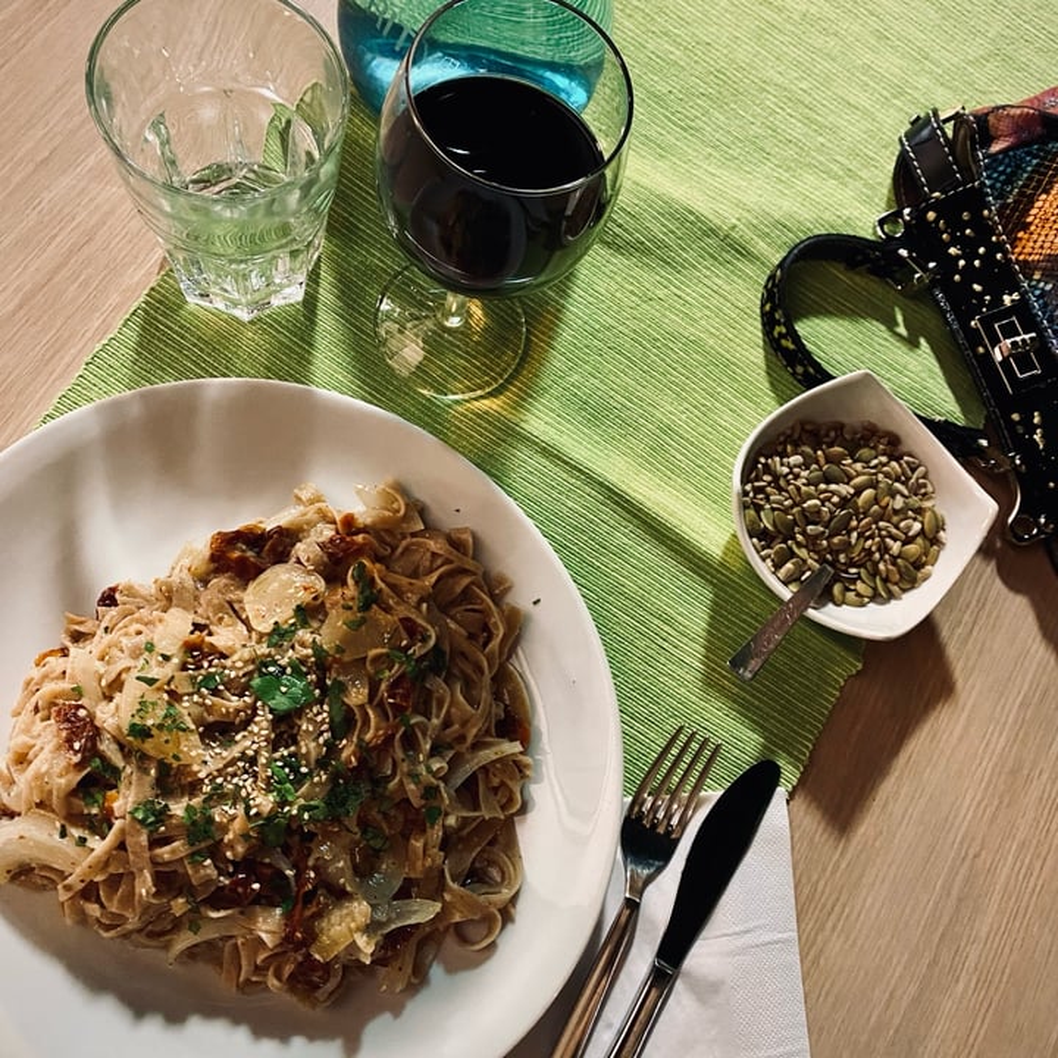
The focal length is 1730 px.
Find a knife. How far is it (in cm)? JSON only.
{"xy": [698, 895], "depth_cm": 62.3}
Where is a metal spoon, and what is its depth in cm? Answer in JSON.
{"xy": [778, 625], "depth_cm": 66.1}
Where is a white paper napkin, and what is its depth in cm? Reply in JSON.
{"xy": [717, 966], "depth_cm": 63.0}
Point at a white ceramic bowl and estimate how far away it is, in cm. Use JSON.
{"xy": [941, 470], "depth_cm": 68.2}
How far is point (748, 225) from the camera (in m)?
0.727
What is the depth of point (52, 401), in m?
0.664
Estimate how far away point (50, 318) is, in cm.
67.2
